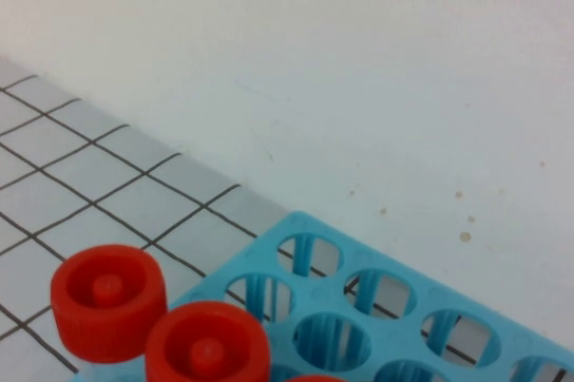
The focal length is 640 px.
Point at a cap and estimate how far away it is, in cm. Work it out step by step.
Position in the image: (108, 292)
Edges: (100, 246), (117, 361)
Size in pixels = sqrt((117 - 100)^2 + (361 - 246)^2) = 116 px
Actual size ≈ 3.1 cm
Distance from the camera = focal length * actual size / size in pixels = 640 * 3.1 / 116 = 17.1 cm
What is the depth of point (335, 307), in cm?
22.1
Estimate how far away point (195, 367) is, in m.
0.143
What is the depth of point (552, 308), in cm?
25.9
